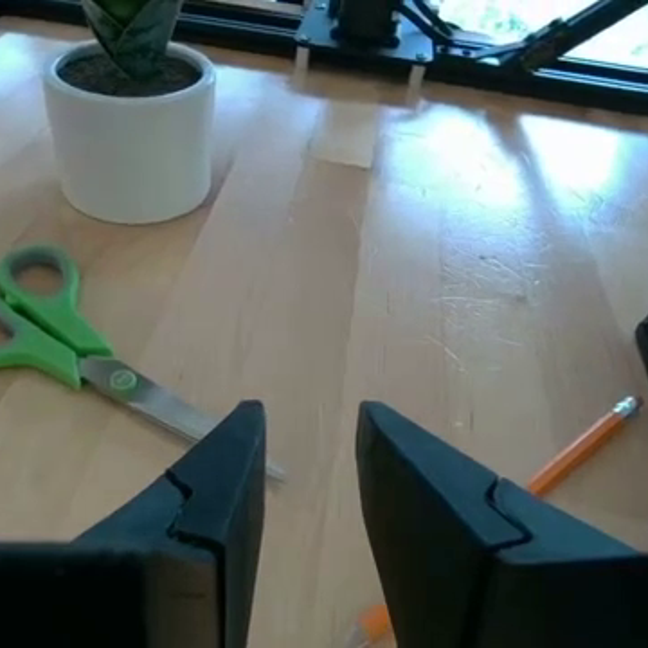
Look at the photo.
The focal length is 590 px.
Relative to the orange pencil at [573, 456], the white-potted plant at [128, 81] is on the left in the image.
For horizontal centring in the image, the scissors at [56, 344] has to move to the right.
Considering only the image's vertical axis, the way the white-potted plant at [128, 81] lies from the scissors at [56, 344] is up.
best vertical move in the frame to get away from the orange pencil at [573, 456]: up
